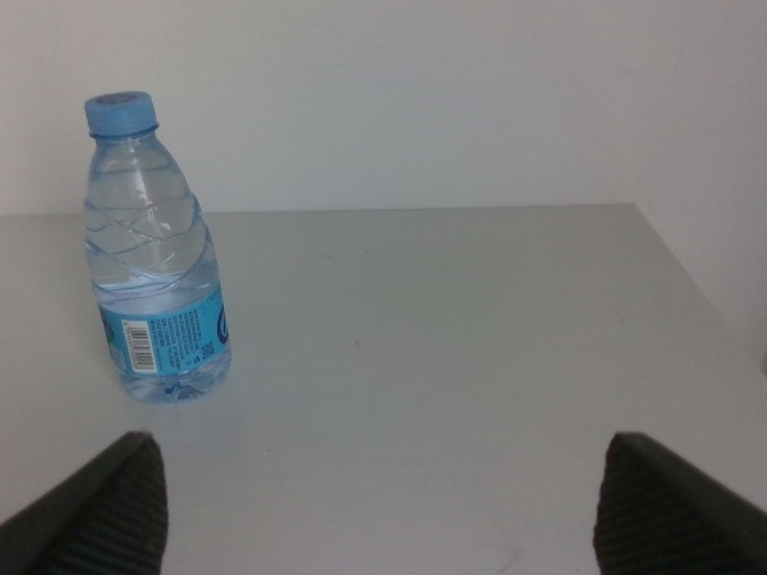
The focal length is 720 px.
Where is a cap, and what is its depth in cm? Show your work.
Position in the image: (120, 112)
Edges: (88, 119), (154, 108)
Size in the image = √((154 - 88)² + (119 - 108)²) = 67 px
True size ≈ 3.1 cm
Distance from the camera = focal length × true size / size in the image = 720 × 3.1 / 67 = 33.3 cm
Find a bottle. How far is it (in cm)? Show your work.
Position in the image: (152, 265)
Edges: (118, 93), (180, 402)
Size in the image = √((180 - 118)² + (402 - 93)²) = 315 px
True size ≈ 16.8 cm
Distance from the camera = focal length × true size / size in the image = 720 × 16.8 / 315 = 38.4 cm
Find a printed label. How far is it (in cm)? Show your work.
Position in the image: (163, 344)
Edges: (109, 346), (226, 325)
Size in the image = √((226 - 109)² + (346 - 325)²) = 119 px
True size ≈ 6.4 cm
Distance from the camera = focal length × true size / size in the image = 720 × 6.4 / 119 = 38.7 cm
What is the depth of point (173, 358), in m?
0.391
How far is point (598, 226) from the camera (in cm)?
60.1
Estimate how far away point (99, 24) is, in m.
0.560
